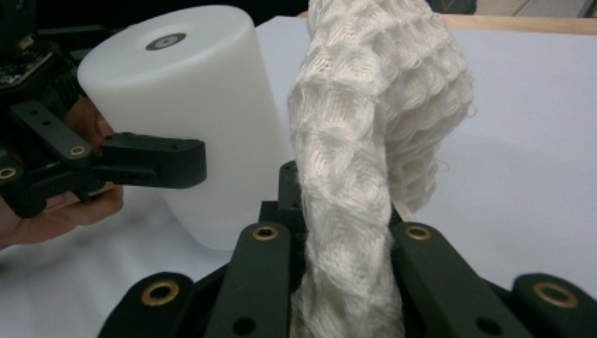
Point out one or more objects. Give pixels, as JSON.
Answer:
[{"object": "ring", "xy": [168, 40]}]

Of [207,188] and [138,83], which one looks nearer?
[138,83]

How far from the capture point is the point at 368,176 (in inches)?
2.74

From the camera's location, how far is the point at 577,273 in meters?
0.15

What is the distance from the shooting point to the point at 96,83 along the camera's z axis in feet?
0.43

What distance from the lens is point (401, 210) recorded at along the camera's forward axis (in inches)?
5.04

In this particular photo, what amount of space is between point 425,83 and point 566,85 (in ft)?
0.78

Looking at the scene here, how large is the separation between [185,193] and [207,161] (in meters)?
0.03

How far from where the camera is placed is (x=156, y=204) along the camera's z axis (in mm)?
265

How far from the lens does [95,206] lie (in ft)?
0.65

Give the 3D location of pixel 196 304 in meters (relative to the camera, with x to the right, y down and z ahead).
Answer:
(-0.020, 0.027, 0.061)

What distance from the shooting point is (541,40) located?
29.4cm

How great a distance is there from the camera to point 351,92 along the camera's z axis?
0.07 m

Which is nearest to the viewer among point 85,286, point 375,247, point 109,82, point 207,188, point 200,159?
point 375,247

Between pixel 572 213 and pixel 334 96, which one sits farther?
pixel 572 213

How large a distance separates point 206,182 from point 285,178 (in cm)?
8.4

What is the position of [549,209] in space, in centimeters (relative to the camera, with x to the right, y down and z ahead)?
(14.3, 2.3, 17.2)

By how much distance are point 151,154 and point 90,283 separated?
0.15m
